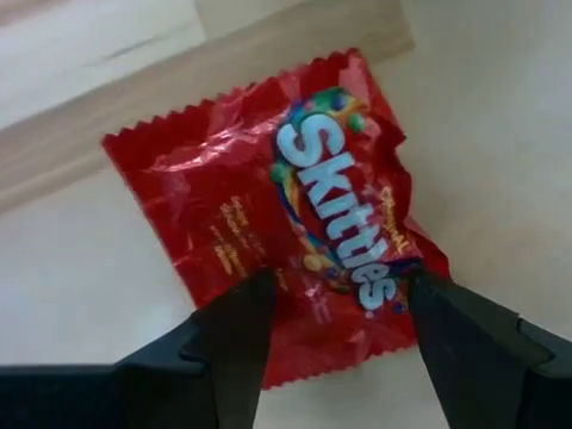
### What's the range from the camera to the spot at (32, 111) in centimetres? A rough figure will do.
Measured from the camera, the spot at (32, 111) is 12 cm away.

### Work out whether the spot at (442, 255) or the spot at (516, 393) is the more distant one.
Comparing the spot at (442, 255) with the spot at (516, 393), the object at greater depth is the spot at (442, 255).

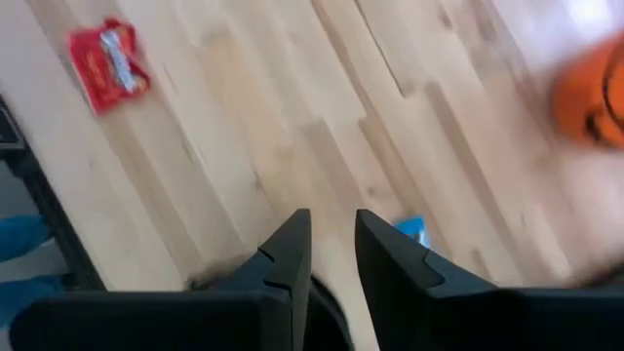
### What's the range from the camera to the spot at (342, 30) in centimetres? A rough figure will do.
Measured from the camera, the spot at (342, 30) is 34 cm away.

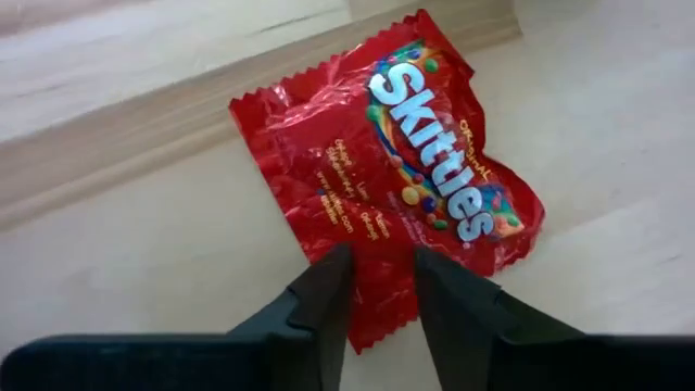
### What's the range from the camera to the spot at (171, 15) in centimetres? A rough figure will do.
Measured from the camera, the spot at (171, 15) is 10 cm away.

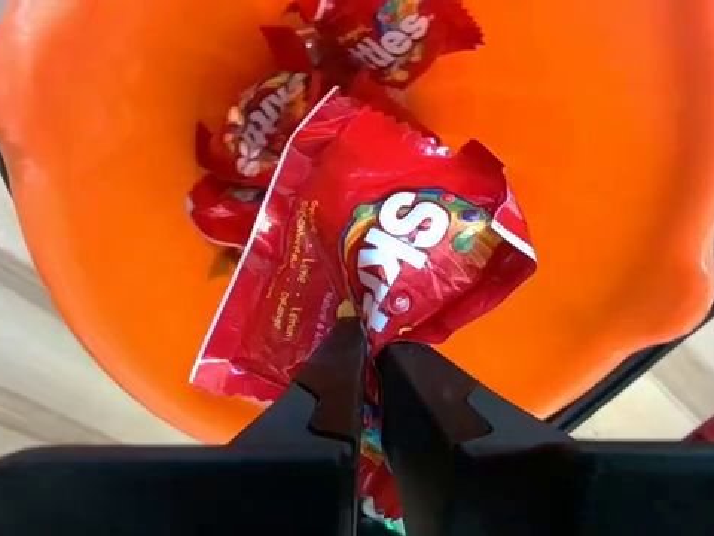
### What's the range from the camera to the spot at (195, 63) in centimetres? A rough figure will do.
Measured from the camera, the spot at (195, 63) is 19 cm away.

